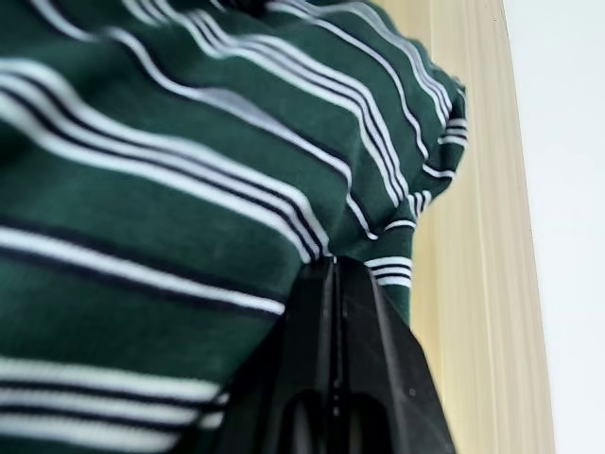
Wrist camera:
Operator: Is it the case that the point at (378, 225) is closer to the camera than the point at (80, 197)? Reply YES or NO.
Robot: NO
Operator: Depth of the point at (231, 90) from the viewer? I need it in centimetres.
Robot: 8.1 cm
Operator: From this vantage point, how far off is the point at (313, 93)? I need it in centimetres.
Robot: 9.2 cm
